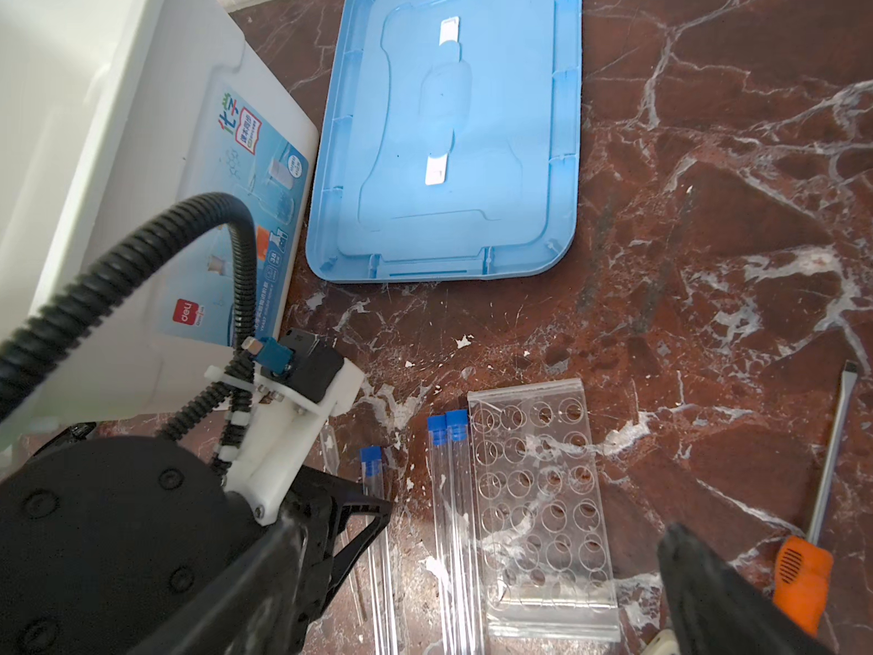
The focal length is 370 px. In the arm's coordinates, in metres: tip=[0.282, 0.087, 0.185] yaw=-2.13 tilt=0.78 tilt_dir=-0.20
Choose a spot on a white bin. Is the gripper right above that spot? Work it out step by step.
White bin: pixel (107, 87)
Spot straight below the gripper: (555, 468)
Gap right in the picture ≈ -0.217 m
Gap up in the picture ≈ 0.203 m
Picture right, in the arm's axes = (cos(yaw), sin(yaw)) = (cos(-2.13), sin(-2.13)) = (-0.531, -0.848)
Picture up, in the arm's axes = (-sin(yaw), cos(yaw)) = (0.848, -0.531)
Move = gap right · picture right + gap up · picture up = -0.217 · (-0.531, -0.848) + 0.203 · (0.848, -0.531) = (0.287, 0.076) m
New position = tip + move = (0.282, 0.087) + (0.287, 0.076) = (0.569, 0.163) m
Distance to move = √(0.287² + 0.076²) = 0.297 m
Lined up (within 0.02 m)? 0.297 ≥ 0.02, so no
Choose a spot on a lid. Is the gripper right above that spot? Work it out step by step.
Lid: pixel (445, 186)
Spot straight below the gripper: (555, 468)
Gap right in the picture ≈ -0.081 m
Gap up in the picture ≈ 0.217 m
Picture right, in the arm's axes = (cos(yaw), sin(yaw)) = (cos(-2.13), sin(-2.13)) = (-0.531, -0.848)
Picture up, in the arm's axes = (-sin(yaw), cos(yaw)) = (0.848, -0.531)
Move = gap right · picture right + gap up · picture up = -0.081 · (-0.531, -0.848) + 0.217 · (0.848, -0.531) = (0.227, -0.047) m
New position = tip + move = (0.282, 0.087) + (0.227, -0.047) = (0.509, 0.040) m
Distance to move = √(0.227² + (-0.047)²) = 0.232 m
Lined up (within 0.02 m)? 0.232 ≥ 0.02, so no
